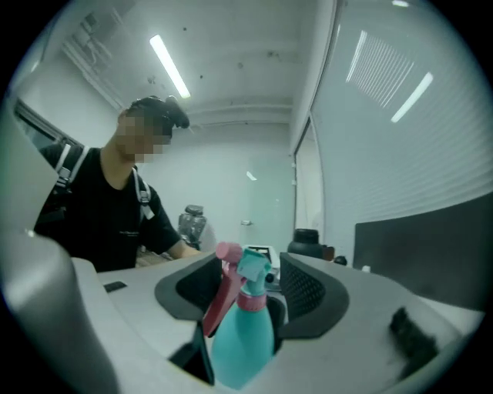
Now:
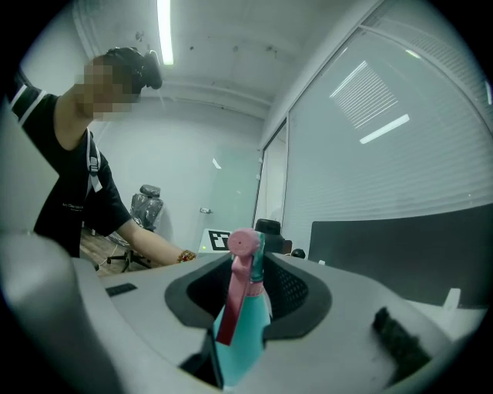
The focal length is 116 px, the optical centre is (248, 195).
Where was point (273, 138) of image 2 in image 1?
[302, 140]
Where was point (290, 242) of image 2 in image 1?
[331, 248]
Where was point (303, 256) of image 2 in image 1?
[344, 263]
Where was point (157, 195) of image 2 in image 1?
[201, 213]
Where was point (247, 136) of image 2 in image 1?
[275, 144]
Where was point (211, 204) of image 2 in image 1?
[251, 215]
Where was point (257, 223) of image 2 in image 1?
[296, 233]
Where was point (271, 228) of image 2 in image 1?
[309, 237]
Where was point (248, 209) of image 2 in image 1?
[288, 216]
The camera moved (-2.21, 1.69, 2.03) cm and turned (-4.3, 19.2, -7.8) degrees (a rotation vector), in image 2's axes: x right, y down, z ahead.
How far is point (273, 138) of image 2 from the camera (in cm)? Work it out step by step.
In image 1: (302, 140)
Lens distortion: too large to triangulate
Depth by eye ≈ 176.0 cm
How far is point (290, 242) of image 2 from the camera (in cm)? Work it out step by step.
In image 1: (331, 248)
Lens distortion: too large to triangulate
Depth by eye ≈ 63.7 cm
